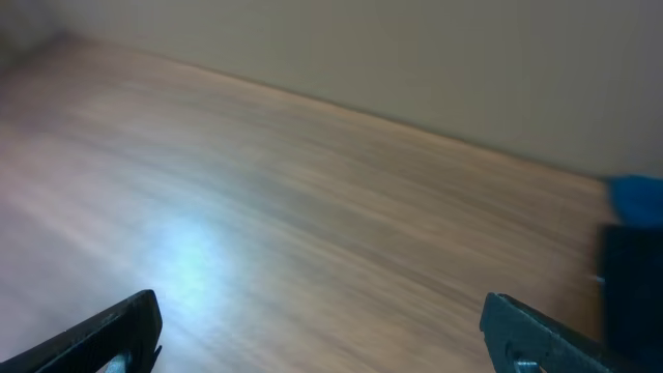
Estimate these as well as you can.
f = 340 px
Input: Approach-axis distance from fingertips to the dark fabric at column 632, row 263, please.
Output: about 20.9 cm
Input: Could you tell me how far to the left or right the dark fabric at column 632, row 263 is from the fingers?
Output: right 31.1 cm
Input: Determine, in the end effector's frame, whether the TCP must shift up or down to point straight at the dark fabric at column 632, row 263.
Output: down
